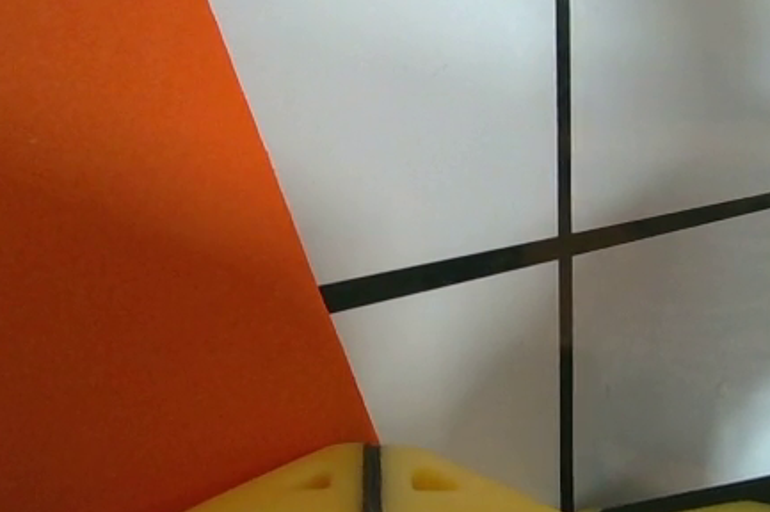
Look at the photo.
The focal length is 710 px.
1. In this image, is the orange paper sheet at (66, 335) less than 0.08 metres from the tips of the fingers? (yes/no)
yes
